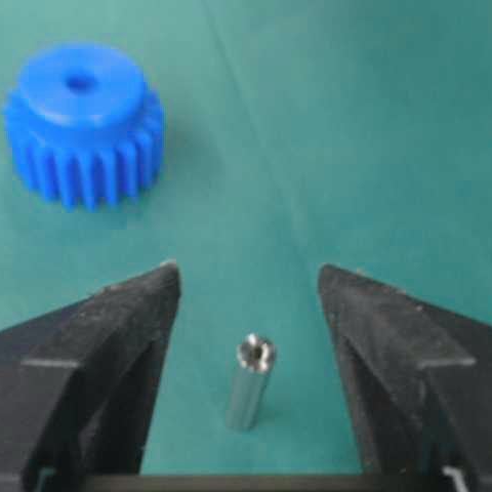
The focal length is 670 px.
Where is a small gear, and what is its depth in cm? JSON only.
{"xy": [84, 113], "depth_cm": 25.8}
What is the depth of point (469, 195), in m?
0.32
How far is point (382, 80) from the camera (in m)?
0.36
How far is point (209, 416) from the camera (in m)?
0.24
